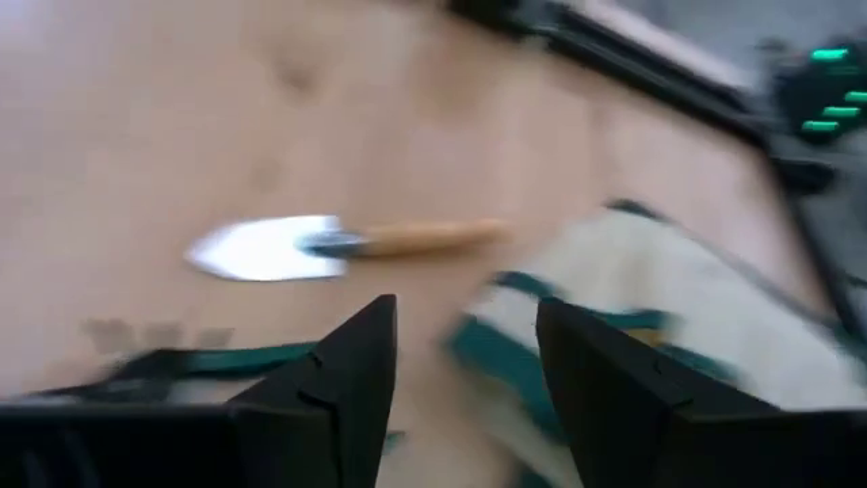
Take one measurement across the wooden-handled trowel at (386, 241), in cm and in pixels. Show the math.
Actual size ≈ 18.8 cm
Edge pixels: (187, 255), (506, 233)
Size in pixels = sqrt((506 - 187)^2 + (255 - 233)^2) = 320 px
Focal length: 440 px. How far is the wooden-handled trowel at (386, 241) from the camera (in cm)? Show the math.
Distance from the camera = focal length * actual size / size in pixels = 440 * 18.8 / 320 = 25.9 cm
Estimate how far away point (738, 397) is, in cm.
6.1
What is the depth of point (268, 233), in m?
0.234
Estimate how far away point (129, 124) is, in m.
0.236
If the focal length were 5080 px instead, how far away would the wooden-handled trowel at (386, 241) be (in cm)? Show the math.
Distance from the camera = focal length * actual size / size in pixels = 5080 * 18.8 / 320 = 298.4 cm
